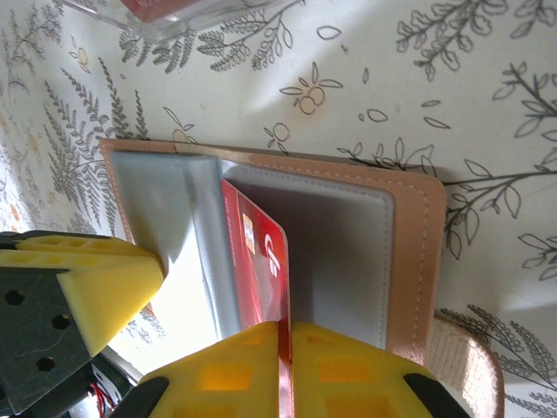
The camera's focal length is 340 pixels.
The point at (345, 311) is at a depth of 0.106 metres.
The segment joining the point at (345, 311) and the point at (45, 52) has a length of 0.203 metres.
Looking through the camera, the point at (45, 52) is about 0.183 metres away.
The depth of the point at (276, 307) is 0.100 metres.
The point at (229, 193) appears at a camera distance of 0.121 metres.
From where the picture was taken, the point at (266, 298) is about 0.109 metres away.
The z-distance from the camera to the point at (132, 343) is 0.272 metres.
